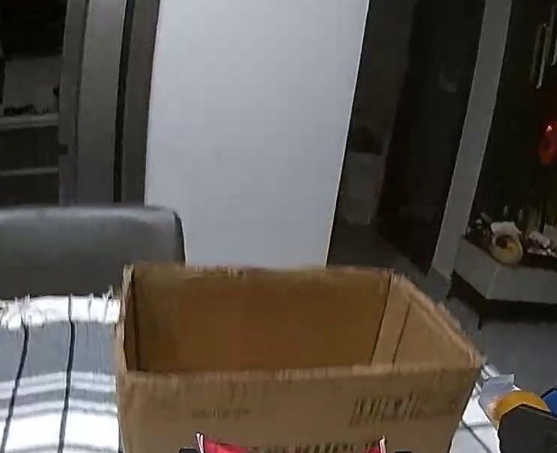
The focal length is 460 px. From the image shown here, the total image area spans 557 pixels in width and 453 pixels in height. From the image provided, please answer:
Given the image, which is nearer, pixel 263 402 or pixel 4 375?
pixel 263 402

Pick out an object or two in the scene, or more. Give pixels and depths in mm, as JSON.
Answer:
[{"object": "open cardboard box", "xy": [292, 381], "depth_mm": 240}]

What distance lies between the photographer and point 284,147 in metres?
1.39

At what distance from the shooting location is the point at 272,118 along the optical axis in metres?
1.35

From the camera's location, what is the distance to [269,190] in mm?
1424

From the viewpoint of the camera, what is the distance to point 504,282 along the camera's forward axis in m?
2.18

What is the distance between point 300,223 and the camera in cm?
148.3

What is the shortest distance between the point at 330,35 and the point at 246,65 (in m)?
0.26

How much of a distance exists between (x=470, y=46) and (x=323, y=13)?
1.71 metres

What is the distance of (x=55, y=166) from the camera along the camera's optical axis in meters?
3.02

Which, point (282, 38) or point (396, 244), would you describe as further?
point (396, 244)

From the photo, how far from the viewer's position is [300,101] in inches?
53.28

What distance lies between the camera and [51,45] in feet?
10.04

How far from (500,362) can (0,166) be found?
3.39 m

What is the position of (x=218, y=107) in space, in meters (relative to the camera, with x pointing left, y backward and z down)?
(0.172, -1.310, -0.350)

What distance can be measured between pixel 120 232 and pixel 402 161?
9.694ft

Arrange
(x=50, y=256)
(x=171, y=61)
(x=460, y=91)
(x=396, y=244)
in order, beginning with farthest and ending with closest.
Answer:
(x=396, y=244), (x=460, y=91), (x=171, y=61), (x=50, y=256)

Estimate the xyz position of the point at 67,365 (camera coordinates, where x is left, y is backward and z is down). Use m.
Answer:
(0.236, -0.459, 0.143)
